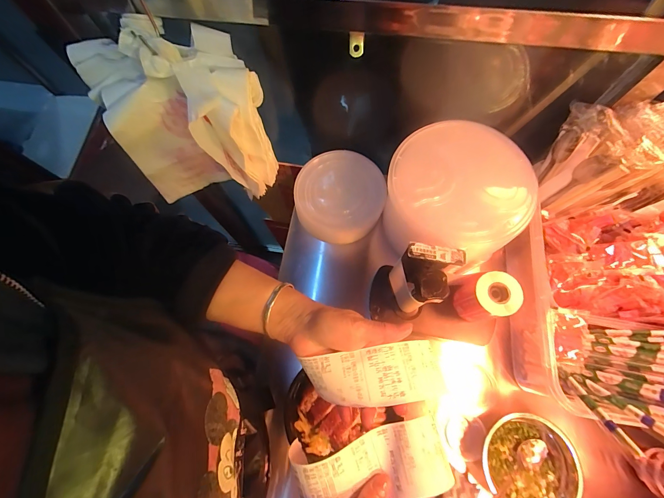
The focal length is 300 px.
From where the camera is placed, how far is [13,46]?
1.121 metres

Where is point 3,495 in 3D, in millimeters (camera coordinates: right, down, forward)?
(-141, 105, 129)

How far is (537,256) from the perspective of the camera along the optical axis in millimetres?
454

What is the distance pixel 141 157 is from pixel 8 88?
1.241m

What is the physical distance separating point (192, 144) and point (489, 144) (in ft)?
1.565

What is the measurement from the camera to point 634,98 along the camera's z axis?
406 millimetres

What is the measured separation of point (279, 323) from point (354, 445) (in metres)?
0.128

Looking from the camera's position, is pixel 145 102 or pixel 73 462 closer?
pixel 73 462

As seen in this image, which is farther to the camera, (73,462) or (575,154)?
(575,154)

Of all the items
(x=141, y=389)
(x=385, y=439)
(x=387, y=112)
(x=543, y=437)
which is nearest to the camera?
(x=141, y=389)

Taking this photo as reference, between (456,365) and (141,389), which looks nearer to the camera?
(141,389)

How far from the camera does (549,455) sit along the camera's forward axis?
465mm

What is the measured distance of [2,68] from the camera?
1.127 meters

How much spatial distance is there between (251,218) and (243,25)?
0.680 m

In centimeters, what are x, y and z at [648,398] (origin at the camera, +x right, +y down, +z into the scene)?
(38.0, 17.9, 36.1)

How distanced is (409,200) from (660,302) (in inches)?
14.53

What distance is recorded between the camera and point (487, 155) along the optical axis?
1.530ft

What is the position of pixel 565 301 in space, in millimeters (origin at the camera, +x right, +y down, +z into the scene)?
(344, 77, 443)

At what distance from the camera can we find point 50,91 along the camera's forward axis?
4.001ft

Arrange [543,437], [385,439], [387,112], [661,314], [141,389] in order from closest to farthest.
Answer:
[141,389] < [385,439] < [661,314] < [543,437] < [387,112]

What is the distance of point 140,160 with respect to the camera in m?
0.473

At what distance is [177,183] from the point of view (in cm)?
54.7

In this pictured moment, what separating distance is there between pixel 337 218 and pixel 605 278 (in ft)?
1.367
